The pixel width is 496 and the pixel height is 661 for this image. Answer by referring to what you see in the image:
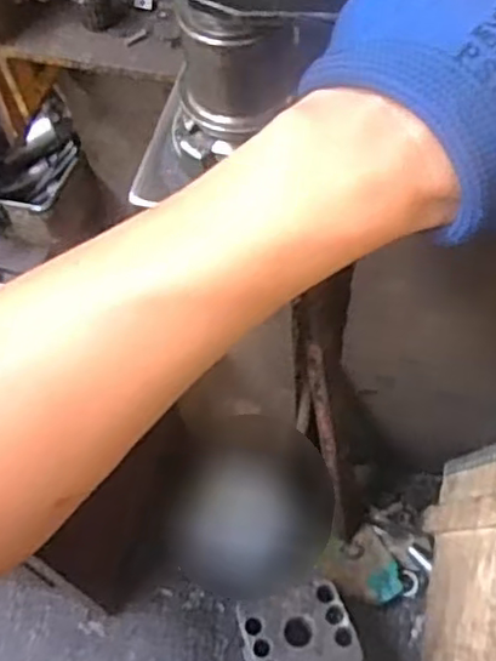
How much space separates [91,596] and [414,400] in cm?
68.9

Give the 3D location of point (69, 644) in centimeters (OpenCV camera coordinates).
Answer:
(-31.6, 55.4, 138.7)

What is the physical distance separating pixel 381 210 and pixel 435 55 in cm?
5.2

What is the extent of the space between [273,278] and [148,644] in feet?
4.130

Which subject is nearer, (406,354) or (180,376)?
(180,376)

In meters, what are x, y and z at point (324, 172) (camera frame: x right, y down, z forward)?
(0.026, -0.053, 0.251)

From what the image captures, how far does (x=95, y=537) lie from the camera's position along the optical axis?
1.392 metres

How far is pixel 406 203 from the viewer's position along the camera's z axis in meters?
0.249

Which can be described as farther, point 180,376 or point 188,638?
point 188,638

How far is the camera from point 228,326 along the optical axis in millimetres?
260

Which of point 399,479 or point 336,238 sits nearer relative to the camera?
point 336,238

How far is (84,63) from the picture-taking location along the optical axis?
57.0cm

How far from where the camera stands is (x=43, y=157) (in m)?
0.813

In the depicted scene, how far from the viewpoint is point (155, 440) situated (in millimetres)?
1406

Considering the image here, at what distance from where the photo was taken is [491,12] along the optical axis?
23.2 cm

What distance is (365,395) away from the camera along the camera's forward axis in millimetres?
1188

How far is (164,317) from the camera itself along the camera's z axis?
24.9 centimetres

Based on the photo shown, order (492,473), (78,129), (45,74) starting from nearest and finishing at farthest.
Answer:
1. (45,74)
2. (78,129)
3. (492,473)

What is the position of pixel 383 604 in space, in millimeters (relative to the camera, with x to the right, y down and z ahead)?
(234, 468, 1336)

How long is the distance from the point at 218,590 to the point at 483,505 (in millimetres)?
545

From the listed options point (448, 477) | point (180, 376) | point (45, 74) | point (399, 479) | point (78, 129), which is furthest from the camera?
point (399, 479)

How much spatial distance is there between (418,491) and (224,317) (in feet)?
4.091

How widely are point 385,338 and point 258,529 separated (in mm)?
550
